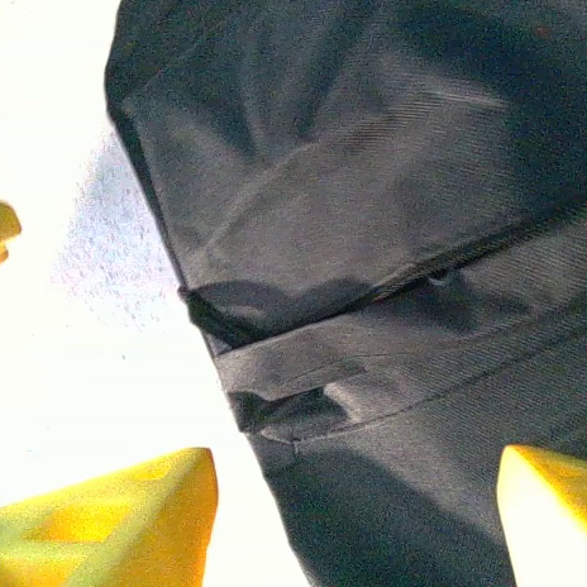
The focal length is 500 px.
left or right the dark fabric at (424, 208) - Right.
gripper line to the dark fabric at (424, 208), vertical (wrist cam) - Up 0.024 meters.
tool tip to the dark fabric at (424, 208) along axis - 0.088 meters.
